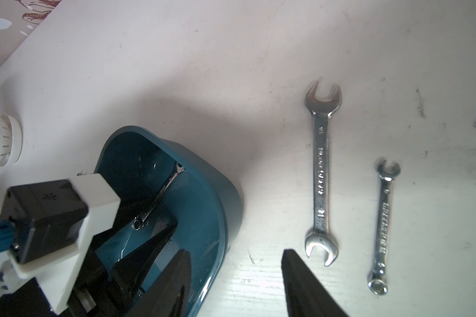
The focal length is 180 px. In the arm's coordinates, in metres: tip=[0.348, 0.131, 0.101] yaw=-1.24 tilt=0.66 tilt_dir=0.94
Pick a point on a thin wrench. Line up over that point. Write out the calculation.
Thin wrench: pixel (139, 221)
Going straight down, the gripper lands at: (273, 216)
Error right in the image ≈ -0.178 m
Error up in the image ≈ -0.022 m
Image right, in the arm's axes = (cos(yaw), sin(yaw)) = (cos(-1.24), sin(-1.24)) = (0.325, -0.946)
Image up, in the arm's axes = (-sin(yaw), cos(yaw)) = (0.946, 0.325)
Move = error right * image right + error up * image up = -0.178 * (0.325, -0.946) + (-0.022) * (0.946, 0.325) = (-0.079, 0.161) m
Target = tip + move = (0.348, 0.131) + (-0.079, 0.161) = (0.269, 0.292) m
Length of the move = sqrt((-0.079)^2 + 0.161^2) = 0.179 m
Lined up already (within 0.02 m)? 0.179 >= 0.02, so no
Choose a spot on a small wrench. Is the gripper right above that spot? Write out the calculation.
Small wrench: pixel (322, 107)
Going straight down, the gripper lands at: (273, 216)
Error right in the image ≈ 0.046 m
Error up in the image ≈ 0.095 m
Image right, in the arm's axes = (cos(yaw), sin(yaw)) = (cos(-1.24), sin(-1.24)) = (0.325, -0.946)
Image up, in the arm's axes = (-sin(yaw), cos(yaw)) = (0.946, 0.325)
Move = error right * image right + error up * image up = 0.046 * (0.325, -0.946) + 0.095 * (0.946, 0.325) = (0.105, -0.013) m
Target = tip + move = (0.348, 0.131) + (0.105, -0.013) = (0.453, 0.118) m
Length of the move = sqrt(0.105^2 + (-0.013)^2) = 0.106 m
Lined up (within 0.02 m)? 0.106 >= 0.02, so no
